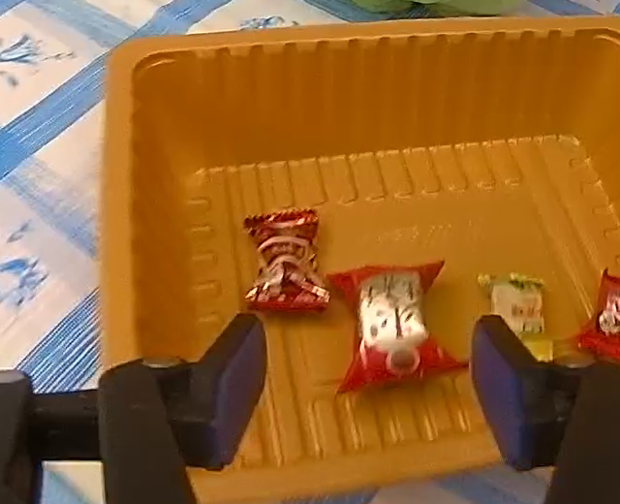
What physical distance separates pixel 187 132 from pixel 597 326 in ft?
0.70

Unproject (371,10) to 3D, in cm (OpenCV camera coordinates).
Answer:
(3.9, -15.6, 44.7)

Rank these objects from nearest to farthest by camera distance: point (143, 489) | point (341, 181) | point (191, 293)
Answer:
1. point (143, 489)
2. point (191, 293)
3. point (341, 181)

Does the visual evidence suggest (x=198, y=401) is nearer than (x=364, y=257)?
Yes

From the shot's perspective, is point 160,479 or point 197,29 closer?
point 160,479

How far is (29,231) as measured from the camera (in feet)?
1.09

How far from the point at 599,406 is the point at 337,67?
0.27m

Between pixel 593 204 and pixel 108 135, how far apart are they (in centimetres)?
24.5

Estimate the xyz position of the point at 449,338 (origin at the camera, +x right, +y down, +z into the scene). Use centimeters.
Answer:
(6.0, 3.9, 31.2)

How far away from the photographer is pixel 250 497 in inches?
8.22

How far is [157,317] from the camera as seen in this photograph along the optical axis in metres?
0.26

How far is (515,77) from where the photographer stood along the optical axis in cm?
35.7

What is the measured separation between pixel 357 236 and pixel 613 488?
0.28 metres

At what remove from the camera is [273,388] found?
296 mm

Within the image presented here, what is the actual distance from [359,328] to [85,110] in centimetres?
20.5

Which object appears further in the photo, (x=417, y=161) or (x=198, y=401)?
(x=417, y=161)

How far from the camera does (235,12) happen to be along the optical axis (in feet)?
1.44

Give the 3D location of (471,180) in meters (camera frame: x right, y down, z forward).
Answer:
(0.083, -0.036, 0.367)

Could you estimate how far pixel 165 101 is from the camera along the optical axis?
33.0cm

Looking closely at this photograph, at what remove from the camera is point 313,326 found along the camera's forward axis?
31.4 cm

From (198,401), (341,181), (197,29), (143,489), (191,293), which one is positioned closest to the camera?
(143,489)

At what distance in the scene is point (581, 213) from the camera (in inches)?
14.06

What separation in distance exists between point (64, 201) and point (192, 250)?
0.239 feet
